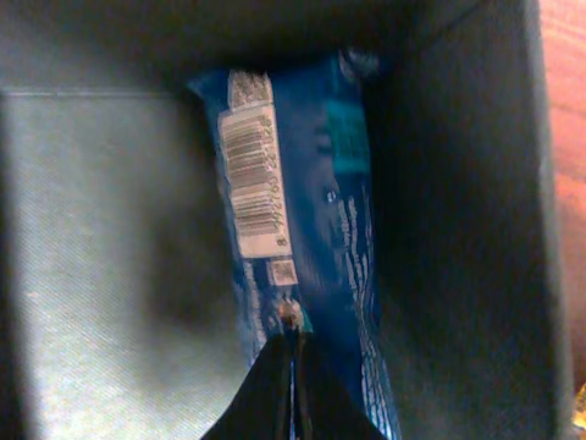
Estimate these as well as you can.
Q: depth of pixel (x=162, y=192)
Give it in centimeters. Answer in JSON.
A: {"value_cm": 12.4}
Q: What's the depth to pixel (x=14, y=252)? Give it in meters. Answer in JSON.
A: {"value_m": 0.112}
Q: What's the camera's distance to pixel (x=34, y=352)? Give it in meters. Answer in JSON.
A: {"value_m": 0.113}
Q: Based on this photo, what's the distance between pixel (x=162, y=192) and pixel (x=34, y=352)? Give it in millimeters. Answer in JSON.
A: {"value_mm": 59}
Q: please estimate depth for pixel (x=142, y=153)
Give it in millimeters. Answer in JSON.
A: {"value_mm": 122}
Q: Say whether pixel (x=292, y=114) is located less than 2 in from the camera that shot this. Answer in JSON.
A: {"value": false}
